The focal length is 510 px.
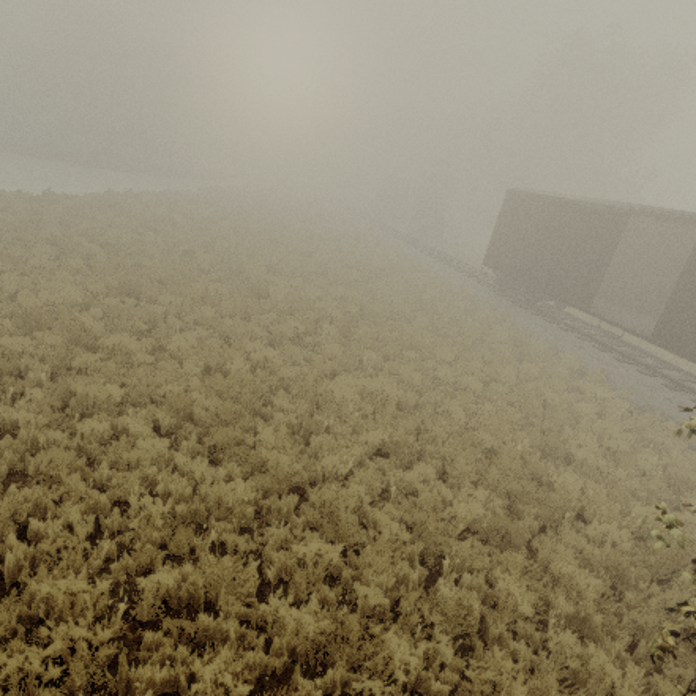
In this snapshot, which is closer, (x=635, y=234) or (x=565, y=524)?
(x=565, y=524)

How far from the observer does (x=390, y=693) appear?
5247 mm

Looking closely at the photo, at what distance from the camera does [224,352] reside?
11032 millimetres

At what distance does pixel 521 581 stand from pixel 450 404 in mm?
5266

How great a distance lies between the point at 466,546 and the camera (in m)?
7.04

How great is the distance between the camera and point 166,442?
24.7ft

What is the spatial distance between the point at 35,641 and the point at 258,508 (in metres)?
3.22

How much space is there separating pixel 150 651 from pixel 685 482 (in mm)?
10657

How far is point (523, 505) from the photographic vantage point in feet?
29.5

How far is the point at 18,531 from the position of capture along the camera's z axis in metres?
5.73

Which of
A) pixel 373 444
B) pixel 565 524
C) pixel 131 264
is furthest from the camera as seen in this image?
pixel 131 264

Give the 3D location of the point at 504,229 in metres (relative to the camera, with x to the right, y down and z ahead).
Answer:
(7.17, -5.55, 24.85)

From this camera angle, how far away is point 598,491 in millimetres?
9933

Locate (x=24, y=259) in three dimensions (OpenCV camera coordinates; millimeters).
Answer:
(-10305, -2813, 14962)

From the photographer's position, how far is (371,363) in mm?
13532

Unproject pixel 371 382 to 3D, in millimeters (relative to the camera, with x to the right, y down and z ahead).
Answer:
(465, 773, 11314)

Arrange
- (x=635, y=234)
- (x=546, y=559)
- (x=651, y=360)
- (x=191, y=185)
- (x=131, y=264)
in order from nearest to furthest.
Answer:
(x=546, y=559), (x=131, y=264), (x=651, y=360), (x=635, y=234), (x=191, y=185)

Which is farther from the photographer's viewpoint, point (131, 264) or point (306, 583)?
point (131, 264)

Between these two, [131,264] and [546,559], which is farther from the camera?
[131,264]
